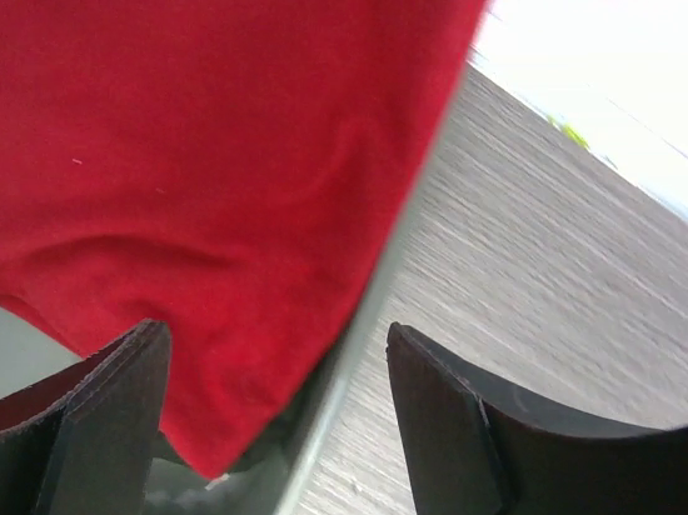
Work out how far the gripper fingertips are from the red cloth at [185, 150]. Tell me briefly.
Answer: It measures 99 millimeters.
